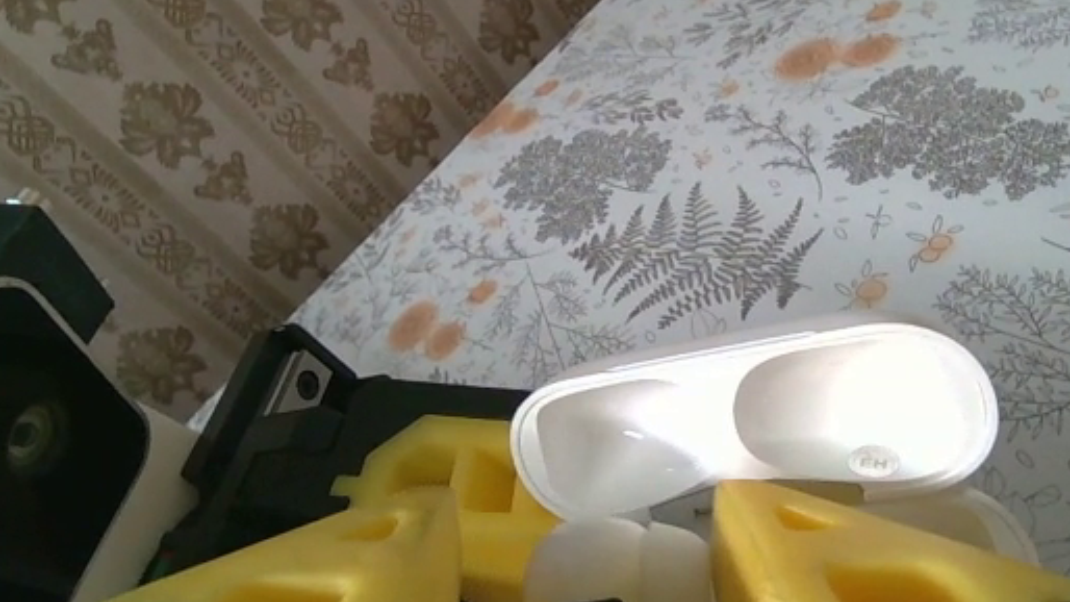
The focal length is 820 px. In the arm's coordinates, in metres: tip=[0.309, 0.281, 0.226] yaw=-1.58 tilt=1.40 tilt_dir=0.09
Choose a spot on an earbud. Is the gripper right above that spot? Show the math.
Earbud: at (617, 588)
Spot straight below the gripper: (597, 530)
Offset right in the image ≈ 0.001 m
Offset up in the image ≈ -0.006 m
Image right, in the arm's axes = (cos(yaw), sin(yaw)) = (cos(-1.58), sin(-1.58)) = (-0.009, -1.000)
Image up, in the arm's axes = (-sin(yaw), cos(yaw)) = (1.000, -0.009)
Move = offset right × image right + offset up × image up = 0.001 × (-0.009, -1.000) + (-0.006) × (1.000, -0.009) = (-0.006, -0.001) m
New position = tip + move = (0.309, 0.281) + (-0.006, -0.001) = (0.303, 0.280) m
Distance to move = √((-0.006)² + (-0.001)²) = 0.006 m
Lined up (within 0.02 m)? 0.006 < 0.02, so yes
